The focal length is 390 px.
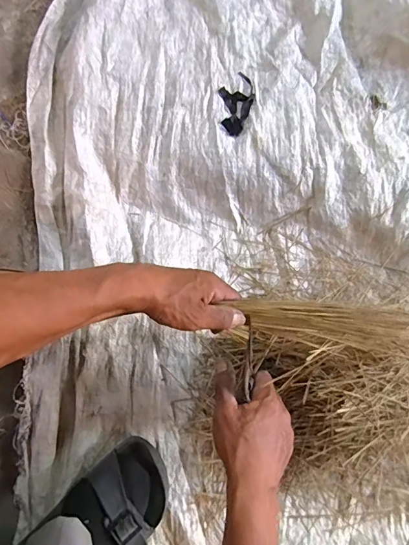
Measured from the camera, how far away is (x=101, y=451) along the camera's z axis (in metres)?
0.534

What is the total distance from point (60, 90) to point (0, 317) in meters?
0.403

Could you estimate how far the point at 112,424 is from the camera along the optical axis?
1.754ft

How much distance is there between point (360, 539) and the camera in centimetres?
52.4

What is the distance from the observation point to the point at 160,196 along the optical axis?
1.957ft

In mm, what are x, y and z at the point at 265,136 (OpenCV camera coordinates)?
(89, -198, 571)

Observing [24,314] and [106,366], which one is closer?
[24,314]

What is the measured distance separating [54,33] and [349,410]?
26.28 inches

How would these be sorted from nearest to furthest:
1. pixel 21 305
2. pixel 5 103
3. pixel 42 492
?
pixel 21 305 < pixel 42 492 < pixel 5 103

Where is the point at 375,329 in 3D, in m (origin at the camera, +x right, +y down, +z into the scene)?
(0.194, 0.064, 0.448)

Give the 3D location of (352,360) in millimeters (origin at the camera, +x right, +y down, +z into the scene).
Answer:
(188, 112, 502)

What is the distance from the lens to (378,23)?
1.927 feet

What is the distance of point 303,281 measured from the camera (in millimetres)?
590

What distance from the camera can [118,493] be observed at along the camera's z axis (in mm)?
499

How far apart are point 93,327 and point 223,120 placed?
35.3 cm

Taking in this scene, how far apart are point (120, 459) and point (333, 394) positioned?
0.287 m

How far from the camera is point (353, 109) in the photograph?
0.587 metres

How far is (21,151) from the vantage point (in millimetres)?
583

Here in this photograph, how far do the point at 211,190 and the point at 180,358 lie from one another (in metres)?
0.251

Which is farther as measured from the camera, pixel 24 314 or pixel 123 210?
pixel 123 210

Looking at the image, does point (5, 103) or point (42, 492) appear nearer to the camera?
point (42, 492)

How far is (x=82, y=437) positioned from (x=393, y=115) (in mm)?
642

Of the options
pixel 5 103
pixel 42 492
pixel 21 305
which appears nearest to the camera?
pixel 21 305
